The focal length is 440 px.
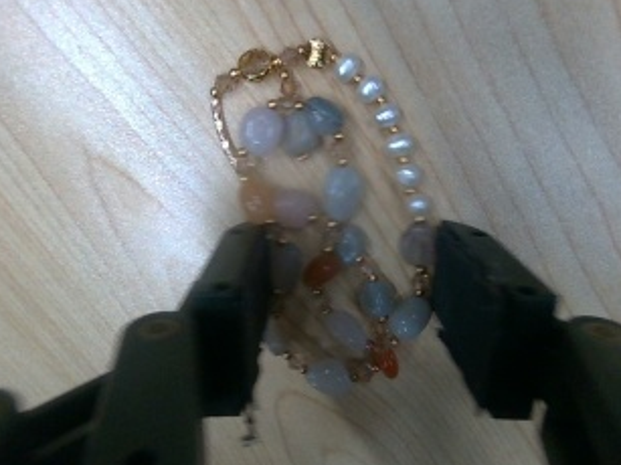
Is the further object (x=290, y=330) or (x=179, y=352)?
(x=290, y=330)

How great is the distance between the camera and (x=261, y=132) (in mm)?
102

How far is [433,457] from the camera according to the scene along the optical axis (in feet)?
0.407

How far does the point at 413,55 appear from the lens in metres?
0.098

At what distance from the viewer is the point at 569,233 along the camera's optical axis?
0.108 metres

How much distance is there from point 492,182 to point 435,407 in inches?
2.45

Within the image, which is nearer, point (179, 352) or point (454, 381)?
point (179, 352)

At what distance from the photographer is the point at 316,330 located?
0.113 meters

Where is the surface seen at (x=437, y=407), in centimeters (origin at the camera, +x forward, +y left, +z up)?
(12.0, -3.5, -4.8)

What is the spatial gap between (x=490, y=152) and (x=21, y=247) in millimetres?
117

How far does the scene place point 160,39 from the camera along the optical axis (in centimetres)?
9.8

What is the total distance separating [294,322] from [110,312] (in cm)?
4.8

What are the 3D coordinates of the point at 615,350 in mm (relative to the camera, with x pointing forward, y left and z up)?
(63, -44, -17)

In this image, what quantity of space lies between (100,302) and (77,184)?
30mm

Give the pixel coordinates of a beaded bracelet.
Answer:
(336,207)

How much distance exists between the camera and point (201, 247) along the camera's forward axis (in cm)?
10.9

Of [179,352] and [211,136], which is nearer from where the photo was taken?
[179,352]

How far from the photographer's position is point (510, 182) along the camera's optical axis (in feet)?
0.344
